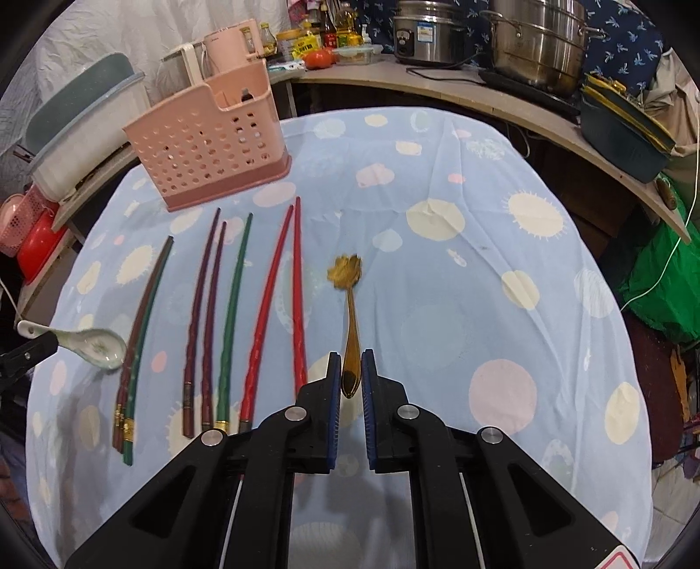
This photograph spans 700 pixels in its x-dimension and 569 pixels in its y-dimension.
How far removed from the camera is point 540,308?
0.164 m

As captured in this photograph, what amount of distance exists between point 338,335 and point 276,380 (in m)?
0.050

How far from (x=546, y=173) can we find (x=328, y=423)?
713 mm

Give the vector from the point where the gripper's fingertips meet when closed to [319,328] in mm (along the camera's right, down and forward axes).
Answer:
(-23, -14, 53)

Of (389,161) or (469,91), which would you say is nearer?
(389,161)

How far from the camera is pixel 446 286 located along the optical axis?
185mm

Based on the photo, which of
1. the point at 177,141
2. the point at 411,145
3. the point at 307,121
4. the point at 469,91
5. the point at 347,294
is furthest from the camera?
the point at 469,91

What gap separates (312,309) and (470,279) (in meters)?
0.117

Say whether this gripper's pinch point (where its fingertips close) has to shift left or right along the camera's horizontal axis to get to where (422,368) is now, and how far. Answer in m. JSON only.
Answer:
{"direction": "right", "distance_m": 0.042}

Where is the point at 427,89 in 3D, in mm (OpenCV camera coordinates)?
(162, -443, 446)

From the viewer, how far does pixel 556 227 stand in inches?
7.98

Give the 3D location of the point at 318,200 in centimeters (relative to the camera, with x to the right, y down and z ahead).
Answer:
(-3.4, -9.5, 26.1)

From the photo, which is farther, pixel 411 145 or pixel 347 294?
pixel 411 145

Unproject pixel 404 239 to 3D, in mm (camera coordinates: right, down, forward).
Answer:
(43, -45, 214)

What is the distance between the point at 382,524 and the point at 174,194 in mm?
402

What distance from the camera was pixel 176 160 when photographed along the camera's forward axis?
9.65 inches

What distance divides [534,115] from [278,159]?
0.525 meters

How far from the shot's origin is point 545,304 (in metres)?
0.165

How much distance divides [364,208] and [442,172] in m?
0.105

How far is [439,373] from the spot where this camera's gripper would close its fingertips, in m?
0.059

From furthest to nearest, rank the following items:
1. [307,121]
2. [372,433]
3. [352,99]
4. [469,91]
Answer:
1. [352,99]
2. [469,91]
3. [307,121]
4. [372,433]

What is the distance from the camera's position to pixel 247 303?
0.657 ft

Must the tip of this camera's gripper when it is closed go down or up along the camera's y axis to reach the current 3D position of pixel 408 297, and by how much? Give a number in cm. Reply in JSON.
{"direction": "up", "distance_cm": 3.4}

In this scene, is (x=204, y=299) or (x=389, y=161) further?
(x=389, y=161)

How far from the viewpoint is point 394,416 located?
0.224 feet

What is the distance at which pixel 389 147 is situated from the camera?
0.310 metres

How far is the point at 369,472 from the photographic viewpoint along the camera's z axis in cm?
12.7
